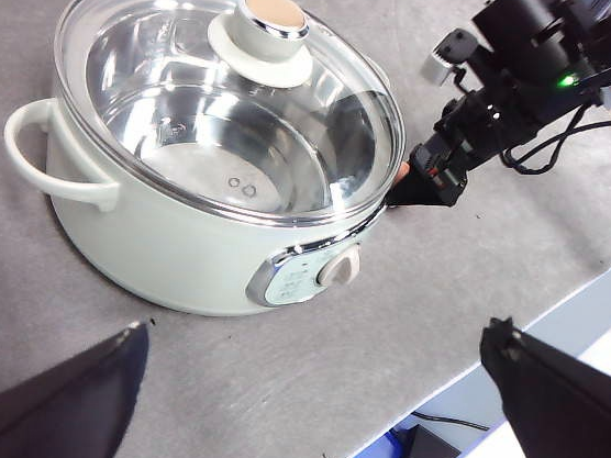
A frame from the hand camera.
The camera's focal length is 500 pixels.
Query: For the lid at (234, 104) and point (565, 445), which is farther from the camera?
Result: lid at (234, 104)
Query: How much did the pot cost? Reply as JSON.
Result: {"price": null, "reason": "The photo can't show what the pot cost."}
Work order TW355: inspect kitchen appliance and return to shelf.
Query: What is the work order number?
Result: The work order number is TW355.
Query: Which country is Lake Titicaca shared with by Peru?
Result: Peru shares Lake Titicaca with Bolivia.
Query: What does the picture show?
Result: A pale electric cooking pot with a clear lid sits on a grey surface, with a black robotic gripper reaching in beside it.
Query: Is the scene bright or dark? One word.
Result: Bright
